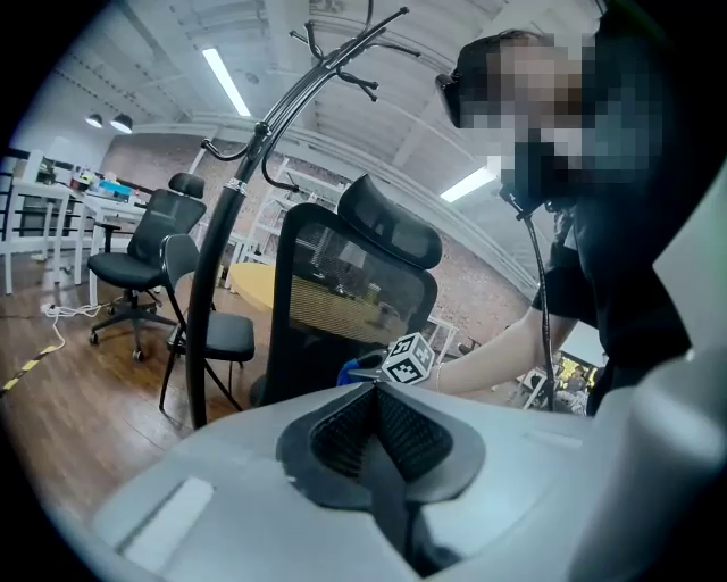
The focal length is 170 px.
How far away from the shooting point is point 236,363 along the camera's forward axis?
1.054 meters

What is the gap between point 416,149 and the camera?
2003 mm

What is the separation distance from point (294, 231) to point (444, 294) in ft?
11.321

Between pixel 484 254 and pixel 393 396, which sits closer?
pixel 393 396

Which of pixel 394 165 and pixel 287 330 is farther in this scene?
pixel 394 165

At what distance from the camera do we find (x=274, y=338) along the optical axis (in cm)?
31.7

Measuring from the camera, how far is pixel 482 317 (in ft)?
11.754

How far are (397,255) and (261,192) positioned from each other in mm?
3242

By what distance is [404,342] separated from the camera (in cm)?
33.6

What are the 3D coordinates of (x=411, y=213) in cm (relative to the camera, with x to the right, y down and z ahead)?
(77.0, -144.3, 284.7)

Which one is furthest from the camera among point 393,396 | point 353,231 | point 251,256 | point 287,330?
point 251,256

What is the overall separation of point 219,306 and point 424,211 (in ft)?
11.261

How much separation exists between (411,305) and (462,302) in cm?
342.8

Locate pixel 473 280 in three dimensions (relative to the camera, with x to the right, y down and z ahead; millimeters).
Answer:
(2247, -304, 3370)

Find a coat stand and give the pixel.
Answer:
(222,226)

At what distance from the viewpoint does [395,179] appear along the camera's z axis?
8.199ft

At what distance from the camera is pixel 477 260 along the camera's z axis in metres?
3.311

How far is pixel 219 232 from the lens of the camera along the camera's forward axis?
25.9 cm
